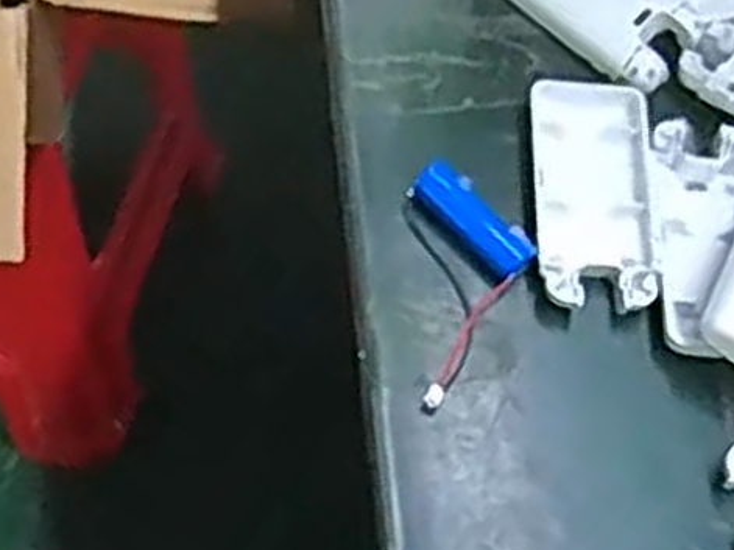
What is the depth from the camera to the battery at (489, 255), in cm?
44.9
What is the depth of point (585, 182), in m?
0.46
